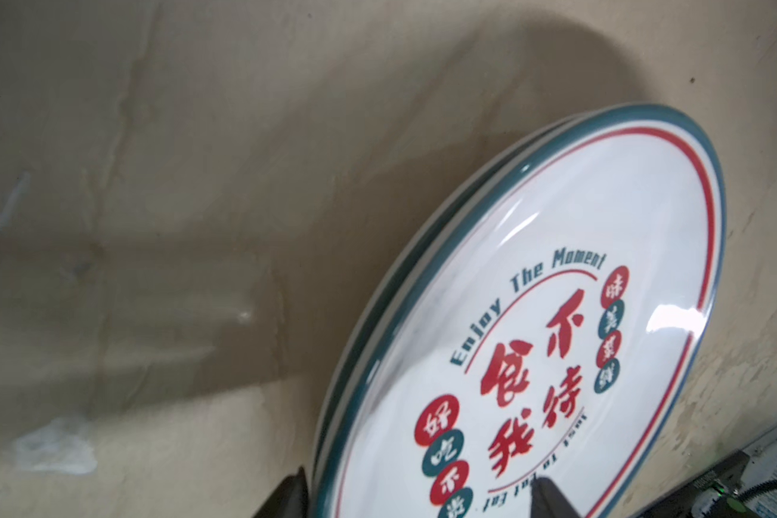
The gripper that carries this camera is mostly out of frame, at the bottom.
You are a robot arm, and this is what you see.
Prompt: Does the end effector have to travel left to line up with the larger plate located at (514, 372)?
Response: No

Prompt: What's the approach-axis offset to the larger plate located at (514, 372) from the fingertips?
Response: Something like 59 mm.

